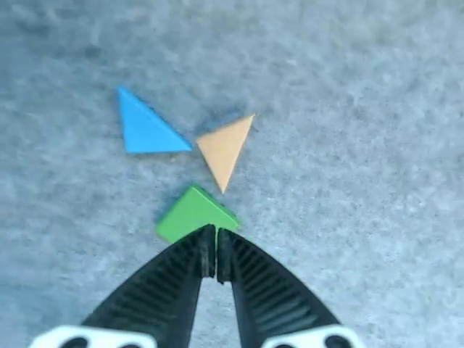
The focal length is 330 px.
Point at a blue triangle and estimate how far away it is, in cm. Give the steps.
Location: (143, 132)
Opposite edges: (125, 149), (156, 115)
Apparent size = √((156 - 125)² + (149 - 115)²) = 46 px
Physical size ≈ 2.4 cm
Depth = focal length × physical size / apparent size = 330 × 2.4 / 46 = 17.2 cm
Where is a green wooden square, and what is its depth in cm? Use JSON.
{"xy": [190, 213], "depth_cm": 18.3}
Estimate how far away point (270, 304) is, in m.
0.089
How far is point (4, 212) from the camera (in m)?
0.185
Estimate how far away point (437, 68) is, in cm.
17.8
